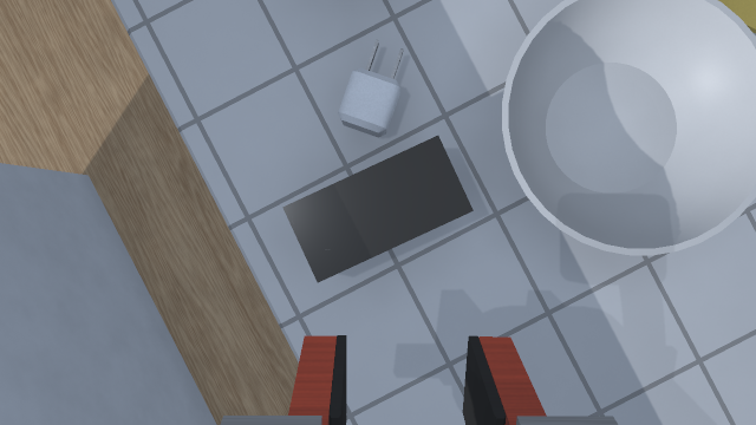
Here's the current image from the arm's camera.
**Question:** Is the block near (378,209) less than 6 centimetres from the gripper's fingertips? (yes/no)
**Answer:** No.

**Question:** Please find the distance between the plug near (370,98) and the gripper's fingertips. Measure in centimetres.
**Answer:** 16.0 centimetres.

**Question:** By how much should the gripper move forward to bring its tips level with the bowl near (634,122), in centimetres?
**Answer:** Roughly 16.5 centimetres.

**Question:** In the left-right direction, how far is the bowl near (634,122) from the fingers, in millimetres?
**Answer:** From here, 125 millimetres to the right.

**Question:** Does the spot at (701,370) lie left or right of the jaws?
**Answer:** Right, as far as I can tell.

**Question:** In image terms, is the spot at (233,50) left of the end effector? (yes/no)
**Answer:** Yes.

